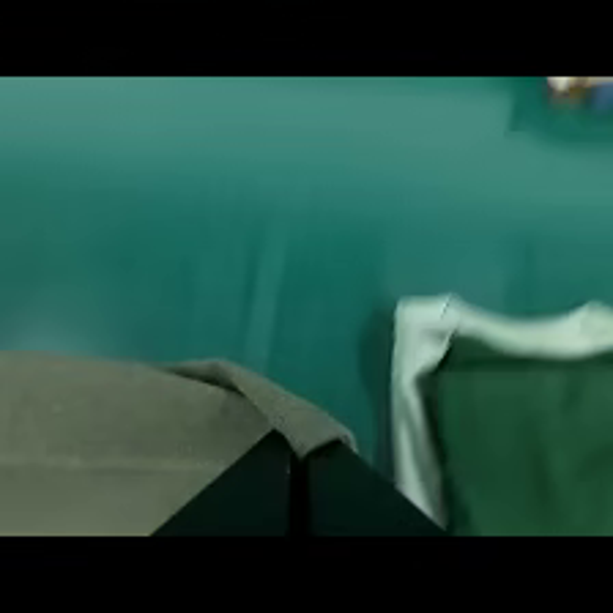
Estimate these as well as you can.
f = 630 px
Tell me how far into the scene pixel x=351, y=510 sits, measured from the camera. Give it in inches. Roughly is fine.
4

Is pixel x=335, y=515 in excess of 2.2 in from the lens? (Y/N)
Y

What's the camera's distance to pixel x=431, y=190 (inches)? Roughly is fine.
23

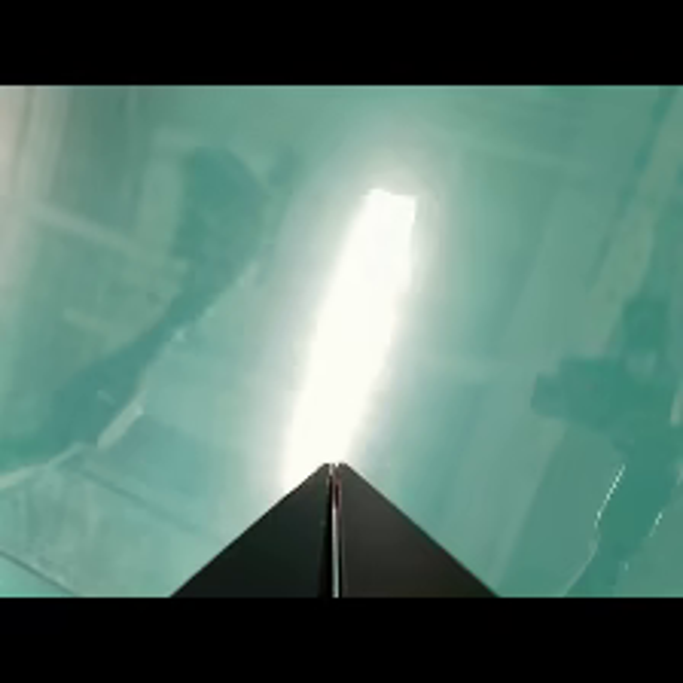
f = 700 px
Tell me how far into the scene pixel x=425, y=550 sits, measured from the camera. Give it in inches. Roughly is fine.
5

Is pixel x=291, y=516 in excess of 7 in from the lens? (Y/N)
N

What's the camera's distance to pixel x=358, y=550 (inches)? Roughly is fine.
5

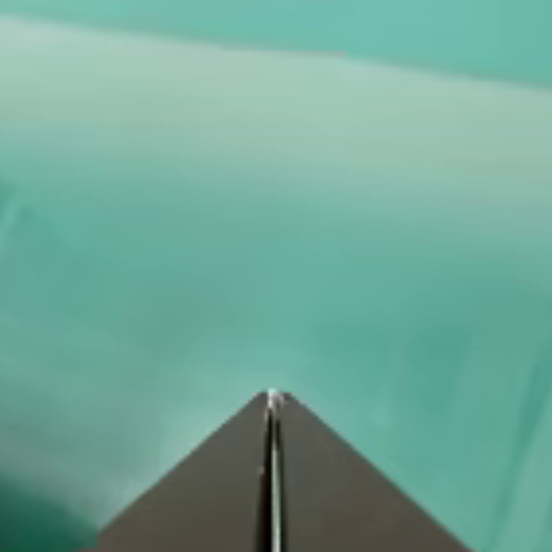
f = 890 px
Tell me how far into the scene pixel x=141, y=534 sits, measured from the camera. Give it in inches. Roughly is fine.
4

Is pixel x=289, y=452 in excess of 3 in from the lens? (Y/N)
Y

What's the camera's distance to pixel x=145, y=483 (inches)? Roughly is fine.
22

